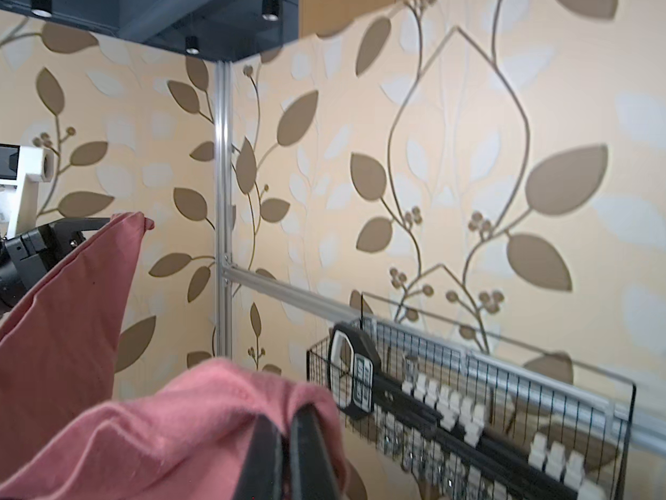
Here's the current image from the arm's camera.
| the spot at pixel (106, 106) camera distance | 28 inches |
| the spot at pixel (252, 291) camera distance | 37 inches |
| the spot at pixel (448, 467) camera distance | 18 inches |
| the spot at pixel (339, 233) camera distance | 29 inches |
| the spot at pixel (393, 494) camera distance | 29 inches |
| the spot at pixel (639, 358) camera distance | 19 inches |
